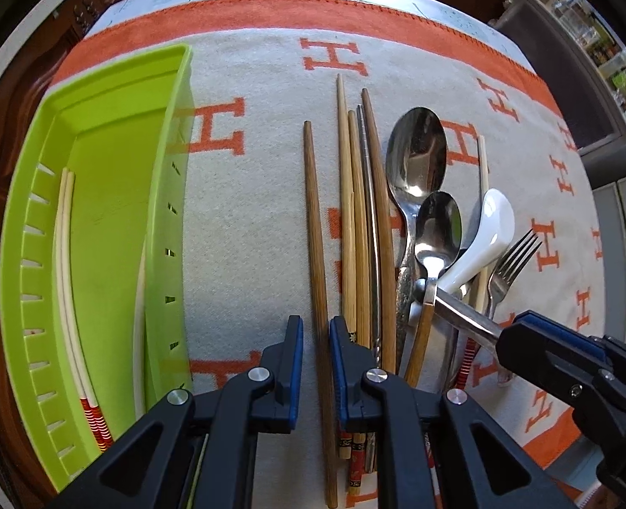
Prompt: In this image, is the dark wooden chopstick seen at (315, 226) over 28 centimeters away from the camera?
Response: No

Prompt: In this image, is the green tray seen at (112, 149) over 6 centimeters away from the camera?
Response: Yes

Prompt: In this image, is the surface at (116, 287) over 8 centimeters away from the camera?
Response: Yes

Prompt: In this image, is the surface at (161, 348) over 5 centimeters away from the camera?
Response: Yes

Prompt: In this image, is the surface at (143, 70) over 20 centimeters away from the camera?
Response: No

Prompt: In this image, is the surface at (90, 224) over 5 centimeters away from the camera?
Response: Yes

